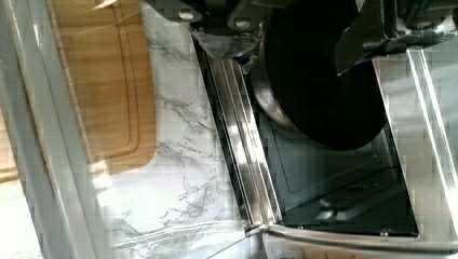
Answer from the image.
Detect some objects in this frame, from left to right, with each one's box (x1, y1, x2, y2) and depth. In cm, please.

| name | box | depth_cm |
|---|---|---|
| wooden cutting board | [46, 0, 156, 174] | 30.3 |
| black frying pan | [265, 0, 386, 150] | 36.6 |

